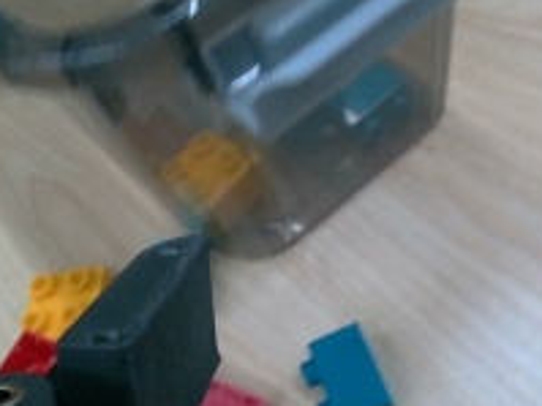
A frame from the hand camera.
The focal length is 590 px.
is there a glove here no
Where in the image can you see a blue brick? (x=347, y=374)
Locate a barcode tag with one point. No barcode tag in view, so I can't say.
